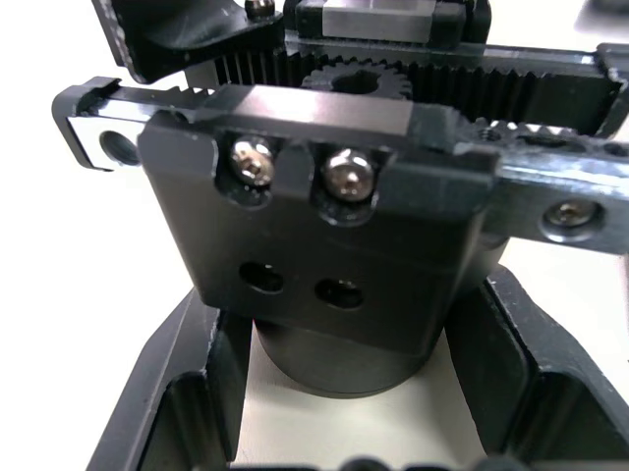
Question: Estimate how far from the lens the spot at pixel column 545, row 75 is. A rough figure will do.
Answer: 6 cm

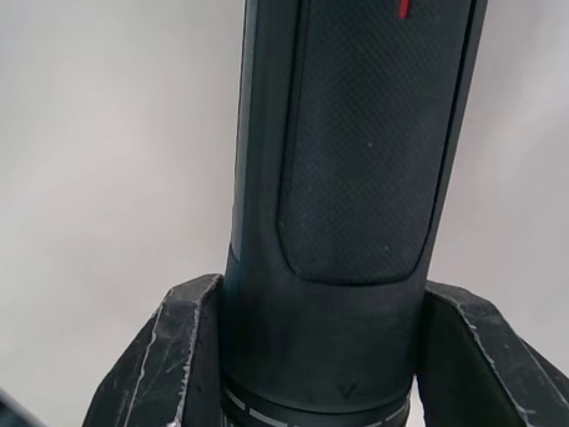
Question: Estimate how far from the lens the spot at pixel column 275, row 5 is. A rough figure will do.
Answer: 6 cm

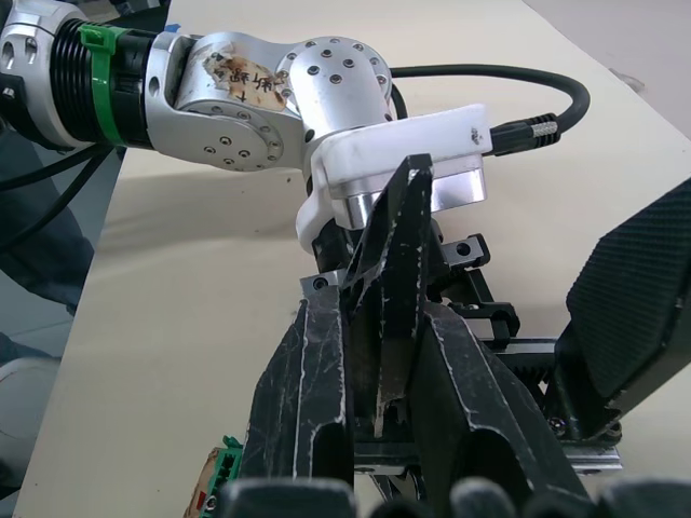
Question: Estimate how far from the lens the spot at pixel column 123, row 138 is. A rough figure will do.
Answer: 20 cm

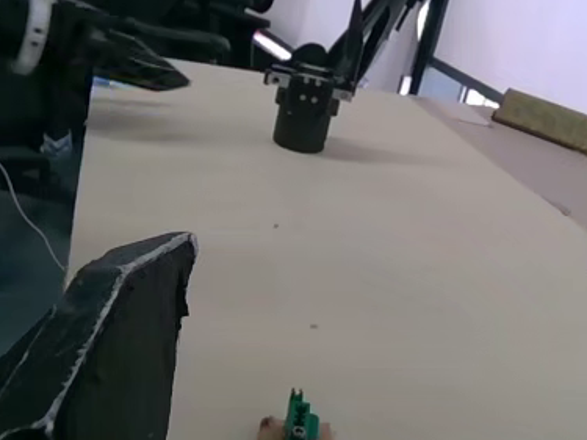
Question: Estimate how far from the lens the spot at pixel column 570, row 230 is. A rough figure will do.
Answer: 47 cm

